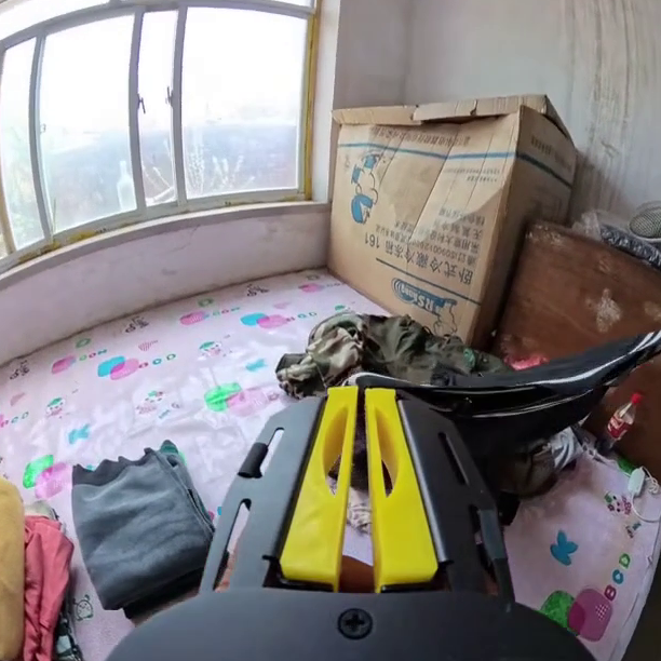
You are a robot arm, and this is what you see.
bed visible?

Yes

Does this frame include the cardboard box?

Yes

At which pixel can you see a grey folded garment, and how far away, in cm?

138,520, 49 cm

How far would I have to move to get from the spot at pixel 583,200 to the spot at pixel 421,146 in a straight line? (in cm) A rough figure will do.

86

